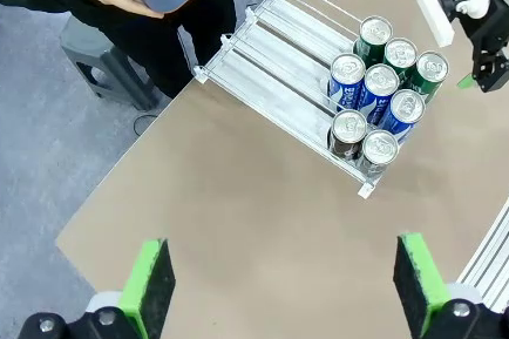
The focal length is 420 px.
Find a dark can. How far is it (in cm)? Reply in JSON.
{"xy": [348, 124], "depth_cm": 60.3}
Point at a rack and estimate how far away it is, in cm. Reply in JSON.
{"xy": [271, 63], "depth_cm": 77.4}
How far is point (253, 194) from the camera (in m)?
0.701
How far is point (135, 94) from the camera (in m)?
1.583
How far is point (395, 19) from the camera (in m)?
0.796
